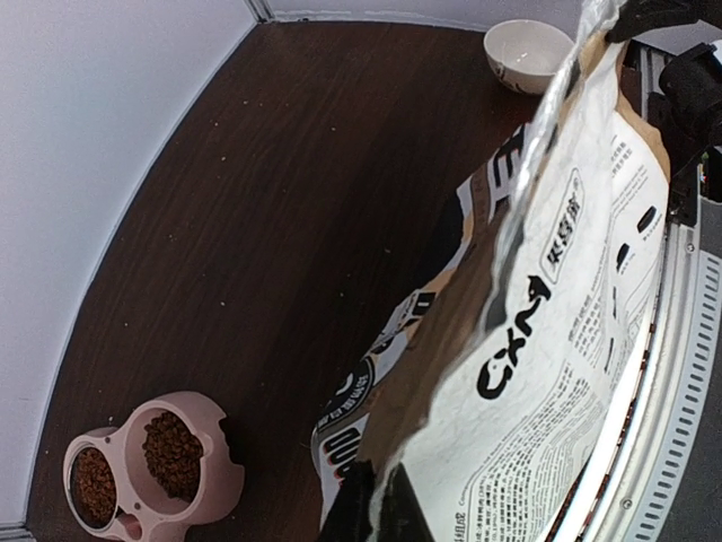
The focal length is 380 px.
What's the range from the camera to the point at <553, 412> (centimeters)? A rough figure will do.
14 centimeters
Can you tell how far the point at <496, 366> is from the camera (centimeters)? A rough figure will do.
11 centimeters
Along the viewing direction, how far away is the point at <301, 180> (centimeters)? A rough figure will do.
46 centimeters
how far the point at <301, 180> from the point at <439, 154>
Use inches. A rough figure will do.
7 inches
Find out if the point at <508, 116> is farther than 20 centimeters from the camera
yes
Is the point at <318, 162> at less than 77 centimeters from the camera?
yes
